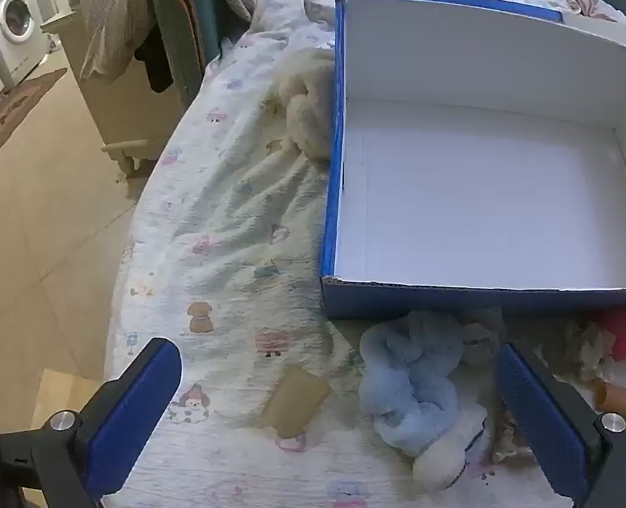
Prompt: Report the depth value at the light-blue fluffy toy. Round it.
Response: 21 centimeters.

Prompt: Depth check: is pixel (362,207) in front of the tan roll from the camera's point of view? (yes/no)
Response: No.

